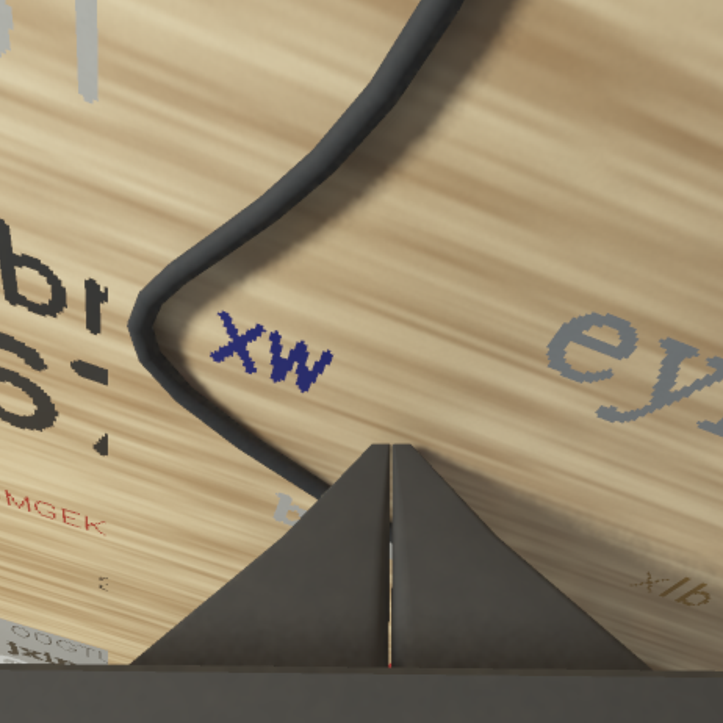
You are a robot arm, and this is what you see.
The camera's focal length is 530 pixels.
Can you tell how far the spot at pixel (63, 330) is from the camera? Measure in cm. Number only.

9.0

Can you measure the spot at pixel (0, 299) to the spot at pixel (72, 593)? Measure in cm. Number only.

10.6

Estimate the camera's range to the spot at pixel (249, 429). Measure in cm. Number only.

9.7

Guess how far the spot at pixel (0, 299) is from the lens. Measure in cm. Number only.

8.8

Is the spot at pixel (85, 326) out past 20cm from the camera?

No

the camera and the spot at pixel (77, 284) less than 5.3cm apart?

No

